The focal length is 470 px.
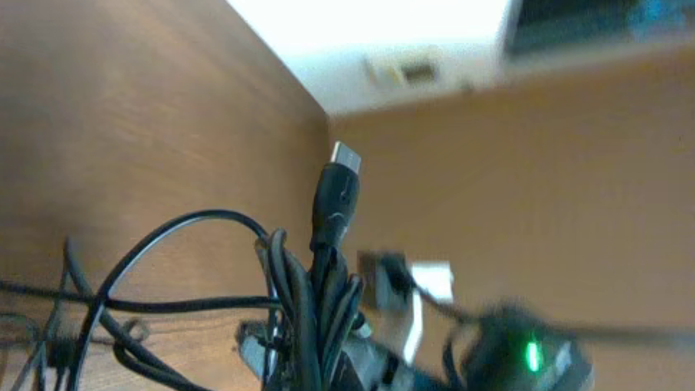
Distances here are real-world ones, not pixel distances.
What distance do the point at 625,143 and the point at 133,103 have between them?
0.86m

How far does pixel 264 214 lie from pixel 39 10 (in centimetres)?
37.1

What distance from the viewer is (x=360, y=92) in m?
0.97

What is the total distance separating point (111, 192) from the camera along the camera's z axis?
0.35 metres

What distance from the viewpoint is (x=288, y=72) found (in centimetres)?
83.3

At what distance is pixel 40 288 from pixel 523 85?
0.93m

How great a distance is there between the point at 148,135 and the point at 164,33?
0.12 meters

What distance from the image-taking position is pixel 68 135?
321mm

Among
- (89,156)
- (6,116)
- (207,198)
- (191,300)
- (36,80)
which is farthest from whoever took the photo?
(207,198)

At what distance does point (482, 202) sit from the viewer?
949 millimetres

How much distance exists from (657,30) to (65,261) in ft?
3.47

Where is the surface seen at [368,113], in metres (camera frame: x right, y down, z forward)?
(0.047, -0.182, 1.052)

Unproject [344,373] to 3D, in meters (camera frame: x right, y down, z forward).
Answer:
(-0.001, 0.031, 0.081)

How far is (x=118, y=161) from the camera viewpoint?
1.208 ft

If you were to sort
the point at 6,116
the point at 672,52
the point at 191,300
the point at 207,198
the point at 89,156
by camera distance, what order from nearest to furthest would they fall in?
the point at 6,116 < the point at 89,156 < the point at 191,300 < the point at 207,198 < the point at 672,52

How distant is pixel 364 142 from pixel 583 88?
1.471 ft

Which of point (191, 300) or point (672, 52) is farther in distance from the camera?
point (672, 52)

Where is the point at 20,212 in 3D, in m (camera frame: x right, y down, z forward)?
(-0.201, 0.010, 0.275)

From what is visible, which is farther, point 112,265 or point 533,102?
point 533,102

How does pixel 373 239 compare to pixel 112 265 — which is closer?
pixel 112 265

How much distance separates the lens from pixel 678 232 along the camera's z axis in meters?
0.85

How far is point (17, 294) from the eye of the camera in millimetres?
264

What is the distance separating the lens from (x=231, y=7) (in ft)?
2.07
